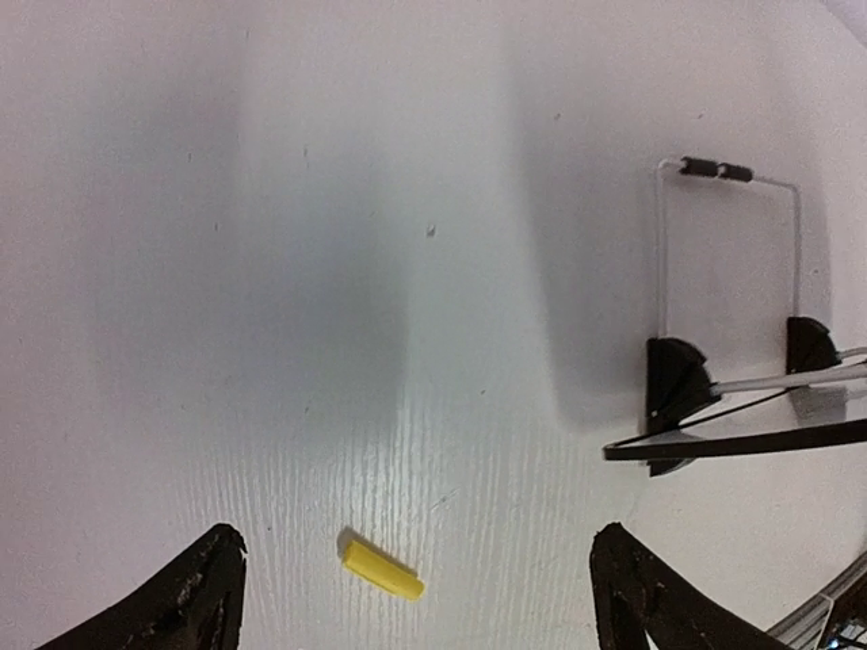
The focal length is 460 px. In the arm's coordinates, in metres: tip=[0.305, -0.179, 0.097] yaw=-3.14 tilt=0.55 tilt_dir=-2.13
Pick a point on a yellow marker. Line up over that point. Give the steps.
Yellow marker: pixel (362, 561)
Going straight down, the gripper lands at: (351, 445)
Offset right in the image ≈ 0.002 m
Offset up in the image ≈ -0.053 m
Image right, in the arm's axes = (cos(yaw), sin(yaw)) = (cos(-3.14), sin(-3.14)) = (-1.000, -0.002)
Image up, in the arm's axes = (-sin(yaw), cos(yaw)) = (0.002, -1.000)
Move = offset right · image right + offset up · image up = 0.002 · (-1.000, -0.002) + (-0.053) · (0.002, -1.000) = (-0.002, 0.053) m
Goal = tip + move = (0.305, -0.179) + (-0.002, 0.053) = (0.303, -0.126) m
Length of the move = √((-0.002)² + 0.053²) = 0.053 m
Lined up already (within 0.02 m)? 0.053 ≥ 0.02, so no
